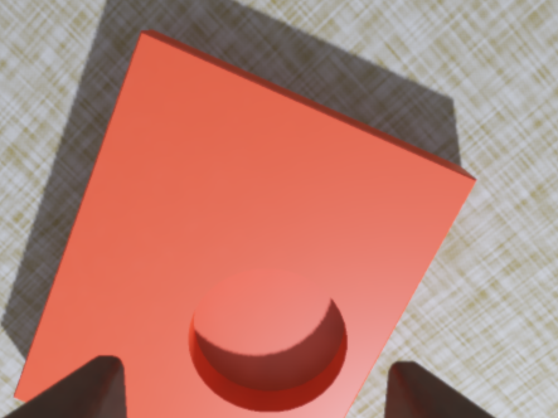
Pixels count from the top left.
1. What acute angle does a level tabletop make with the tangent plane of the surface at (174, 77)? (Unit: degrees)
Approx. 0°
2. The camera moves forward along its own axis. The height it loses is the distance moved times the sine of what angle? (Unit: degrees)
Approx. 75°
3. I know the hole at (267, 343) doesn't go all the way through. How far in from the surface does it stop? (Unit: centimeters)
Approx. 1 cm
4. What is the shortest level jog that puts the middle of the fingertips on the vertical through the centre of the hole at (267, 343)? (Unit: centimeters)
Approx. 2 cm
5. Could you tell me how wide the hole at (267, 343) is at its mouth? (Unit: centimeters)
Approx. 4 cm
